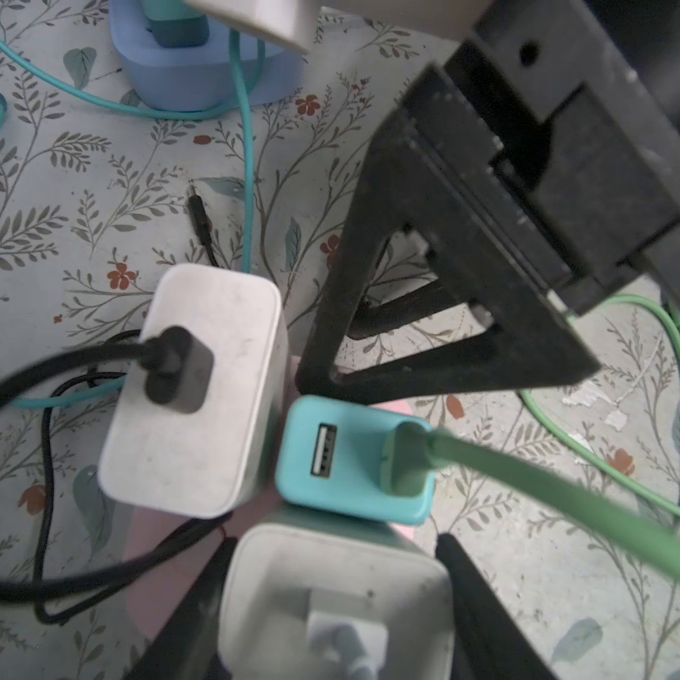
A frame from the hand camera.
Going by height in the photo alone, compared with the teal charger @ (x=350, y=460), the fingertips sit lower.
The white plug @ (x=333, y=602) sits 0.070 meters from the camera.
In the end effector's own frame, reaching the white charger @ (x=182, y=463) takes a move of 0.033 meters left, 0.026 meters up and 0.004 meters forward.
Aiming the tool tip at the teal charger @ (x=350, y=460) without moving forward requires 0.005 meters right and 0.019 meters up.
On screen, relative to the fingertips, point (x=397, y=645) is lower.
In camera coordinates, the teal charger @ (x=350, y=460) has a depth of 0.096 meters.
